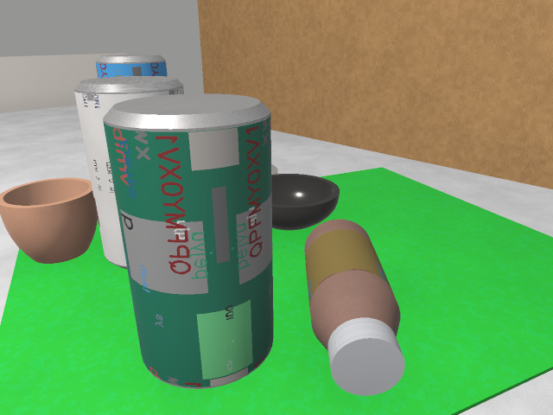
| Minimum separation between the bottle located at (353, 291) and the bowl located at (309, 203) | 0.048m |
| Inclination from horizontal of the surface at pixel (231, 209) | 90° |
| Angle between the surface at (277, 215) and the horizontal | 78° |
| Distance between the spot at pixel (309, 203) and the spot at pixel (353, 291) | 0.132m |
